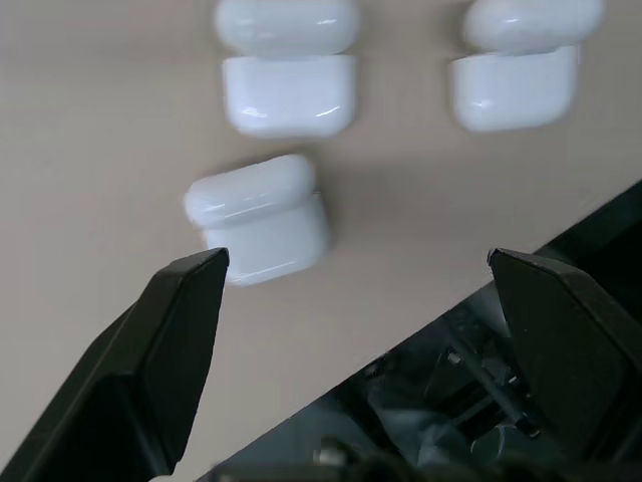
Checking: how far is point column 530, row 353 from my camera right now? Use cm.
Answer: 8.3 cm
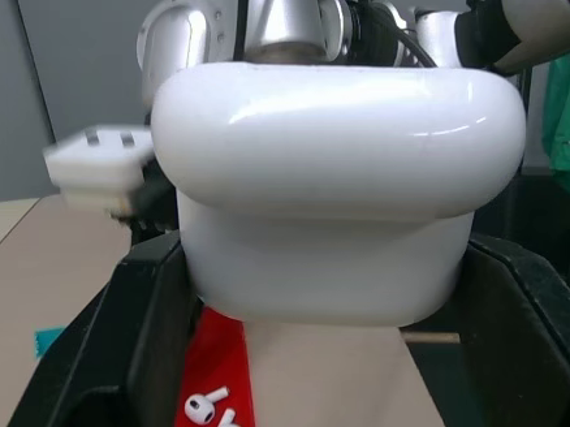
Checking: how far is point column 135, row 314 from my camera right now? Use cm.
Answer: 6.9 cm
